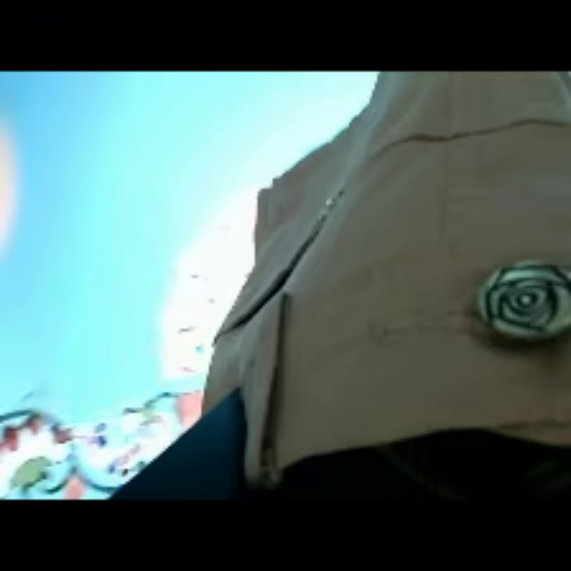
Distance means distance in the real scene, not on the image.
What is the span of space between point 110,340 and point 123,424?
82 mm

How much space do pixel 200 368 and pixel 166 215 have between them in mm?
144

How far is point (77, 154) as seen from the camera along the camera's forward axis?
0.56 metres

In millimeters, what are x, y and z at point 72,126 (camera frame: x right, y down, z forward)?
(-169, -185, 565)

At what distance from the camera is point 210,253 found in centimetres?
52.6

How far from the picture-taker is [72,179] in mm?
567

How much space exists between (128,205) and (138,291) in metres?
0.08

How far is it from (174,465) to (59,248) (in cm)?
49.9

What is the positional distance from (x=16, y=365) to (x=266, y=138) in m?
0.33

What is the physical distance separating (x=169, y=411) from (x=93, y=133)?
0.901ft

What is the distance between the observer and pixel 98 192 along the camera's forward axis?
0.56 metres

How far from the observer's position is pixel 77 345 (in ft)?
1.87

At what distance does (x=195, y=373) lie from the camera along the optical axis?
537 mm

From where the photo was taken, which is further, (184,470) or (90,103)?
(90,103)

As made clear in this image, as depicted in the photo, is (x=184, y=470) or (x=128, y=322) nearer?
(x=184, y=470)

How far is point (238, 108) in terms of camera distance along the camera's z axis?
0.52 metres

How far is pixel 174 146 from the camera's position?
536 mm

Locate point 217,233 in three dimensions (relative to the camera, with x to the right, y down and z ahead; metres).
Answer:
(-0.027, -0.075, 0.523)

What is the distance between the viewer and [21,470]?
592mm

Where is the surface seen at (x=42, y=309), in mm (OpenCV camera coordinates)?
(-205, -7, 581)

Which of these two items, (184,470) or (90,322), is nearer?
(184,470)
